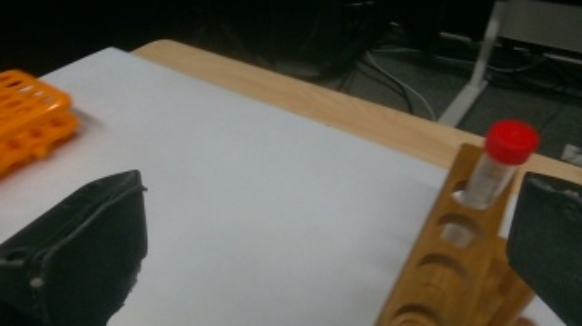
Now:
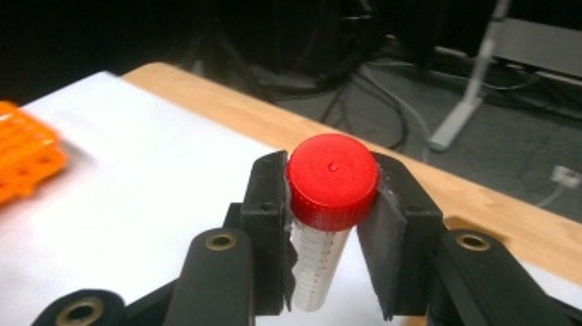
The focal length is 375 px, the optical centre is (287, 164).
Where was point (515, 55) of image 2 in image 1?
[521, 35]
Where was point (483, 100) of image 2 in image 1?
[489, 83]
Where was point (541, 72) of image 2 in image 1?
[548, 54]
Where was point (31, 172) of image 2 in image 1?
[45, 134]
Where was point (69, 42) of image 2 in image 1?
[75, 31]
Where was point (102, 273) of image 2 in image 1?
hidden
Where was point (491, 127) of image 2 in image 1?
[498, 109]
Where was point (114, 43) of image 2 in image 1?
[118, 33]
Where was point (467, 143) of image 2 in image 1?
[474, 125]
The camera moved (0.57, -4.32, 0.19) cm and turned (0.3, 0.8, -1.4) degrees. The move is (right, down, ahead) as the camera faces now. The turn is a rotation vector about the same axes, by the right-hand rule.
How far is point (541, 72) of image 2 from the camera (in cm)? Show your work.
Same point in image 1: (548, 54)
Lens distortion: small
With the camera's turn undone = (548, 54) rotated by (-0.3, -0.8, 1.4) degrees = (542, 63)
Shift in y = 63 - 72 = -9 px, too small to triangulate
Depth by eye ≈ 180.3 cm
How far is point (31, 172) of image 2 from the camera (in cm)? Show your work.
Same point in image 1: (45, 134)
Lens distortion: small
With the camera's turn undone = (45, 134) rotated by (-0.3, -0.8, 1.4) degrees = (38, 130)
Shift in y = 130 - 172 = -42 px
Pixels from centre = 130 - 164 = -34 px
Depth = (focal length · move down - pixels from centre · move ahead) / shift = (375 · (-4.32) - (-34) · 0.19) / (-42) = (-1620 - (-6.46)) / (-42) = -1613.54 / (-42) = 38.4 cm
